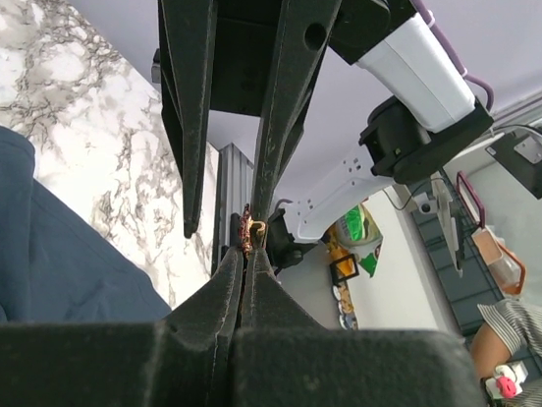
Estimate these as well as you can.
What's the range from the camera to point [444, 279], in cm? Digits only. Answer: 242.9
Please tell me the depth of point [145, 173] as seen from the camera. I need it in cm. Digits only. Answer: 58.7
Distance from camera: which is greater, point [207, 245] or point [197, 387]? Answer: point [207, 245]
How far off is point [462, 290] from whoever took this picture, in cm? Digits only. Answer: 233.2
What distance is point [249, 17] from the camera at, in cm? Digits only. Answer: 15.9
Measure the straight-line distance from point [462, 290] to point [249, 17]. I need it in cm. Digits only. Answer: 254.3
